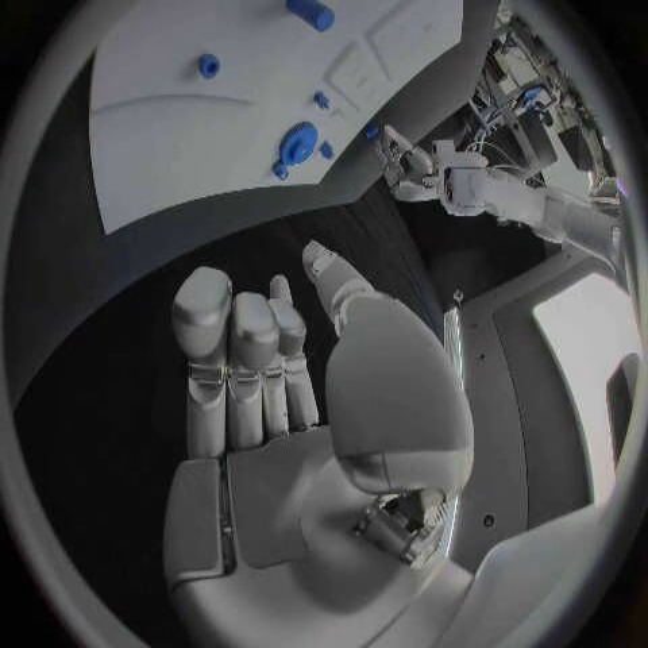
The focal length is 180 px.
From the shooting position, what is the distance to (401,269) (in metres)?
1.766

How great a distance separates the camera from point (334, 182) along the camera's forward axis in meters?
0.429

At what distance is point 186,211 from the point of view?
0.574 ft

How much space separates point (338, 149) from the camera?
28.5 centimetres

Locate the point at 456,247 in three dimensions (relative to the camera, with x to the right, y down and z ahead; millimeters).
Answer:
(1911, -846, 2001)

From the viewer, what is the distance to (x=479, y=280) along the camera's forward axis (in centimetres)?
199.3

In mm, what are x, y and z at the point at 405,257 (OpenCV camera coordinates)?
(1023, -632, 1946)

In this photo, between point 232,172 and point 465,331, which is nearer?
point 232,172

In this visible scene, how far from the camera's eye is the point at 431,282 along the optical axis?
7.984ft

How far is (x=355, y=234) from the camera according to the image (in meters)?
1.341

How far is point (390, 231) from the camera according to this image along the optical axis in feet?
6.030

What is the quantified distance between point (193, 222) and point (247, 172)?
9.3 cm

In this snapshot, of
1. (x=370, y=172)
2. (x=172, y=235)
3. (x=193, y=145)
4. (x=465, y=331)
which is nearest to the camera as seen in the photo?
(x=193, y=145)

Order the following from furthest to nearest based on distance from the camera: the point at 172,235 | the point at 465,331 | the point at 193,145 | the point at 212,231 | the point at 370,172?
the point at 465,331, the point at 370,172, the point at 212,231, the point at 172,235, the point at 193,145

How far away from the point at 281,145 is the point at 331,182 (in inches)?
10.50

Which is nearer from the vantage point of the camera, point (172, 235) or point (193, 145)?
point (193, 145)

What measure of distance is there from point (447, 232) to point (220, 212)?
107.69 inches

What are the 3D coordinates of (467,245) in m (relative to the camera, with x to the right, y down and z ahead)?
(2.025, -0.861, 1.889)

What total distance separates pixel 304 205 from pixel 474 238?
259.7 cm

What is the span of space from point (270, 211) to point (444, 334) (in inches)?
110.05

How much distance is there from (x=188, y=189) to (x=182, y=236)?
0.077 metres

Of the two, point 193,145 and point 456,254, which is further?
point 456,254

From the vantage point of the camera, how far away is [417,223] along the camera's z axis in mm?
2180
